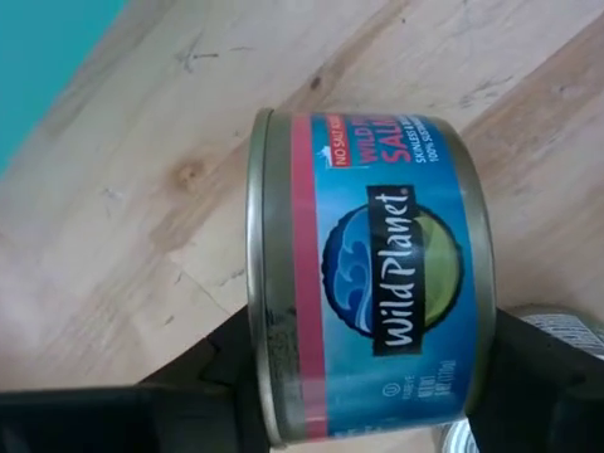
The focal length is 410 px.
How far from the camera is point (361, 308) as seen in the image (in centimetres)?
6.8

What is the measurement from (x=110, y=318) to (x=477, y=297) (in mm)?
168

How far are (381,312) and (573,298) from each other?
135 millimetres

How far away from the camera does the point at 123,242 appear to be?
17.3cm

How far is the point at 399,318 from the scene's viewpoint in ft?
0.22

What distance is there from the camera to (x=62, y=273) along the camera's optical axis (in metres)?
0.18

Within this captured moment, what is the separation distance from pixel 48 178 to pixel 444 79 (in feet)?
0.51

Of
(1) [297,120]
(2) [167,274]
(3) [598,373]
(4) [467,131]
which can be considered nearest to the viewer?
(3) [598,373]

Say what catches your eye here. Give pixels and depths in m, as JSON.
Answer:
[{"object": "blue-and-pink Wild Planet can", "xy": [376, 277], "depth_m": 0.068}]

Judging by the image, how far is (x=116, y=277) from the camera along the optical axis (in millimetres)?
180

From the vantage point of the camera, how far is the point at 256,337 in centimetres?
7.0

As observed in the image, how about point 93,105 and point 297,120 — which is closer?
point 297,120

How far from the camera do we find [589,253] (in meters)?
0.15

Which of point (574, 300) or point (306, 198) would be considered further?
point (574, 300)

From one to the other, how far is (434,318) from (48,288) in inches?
7.01

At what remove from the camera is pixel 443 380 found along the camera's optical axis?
72 mm

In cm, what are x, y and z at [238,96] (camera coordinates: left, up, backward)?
(2.3, 4.7, -14.8)

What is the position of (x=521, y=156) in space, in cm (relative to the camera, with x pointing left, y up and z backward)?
(-8.0, 2.6, -14.4)
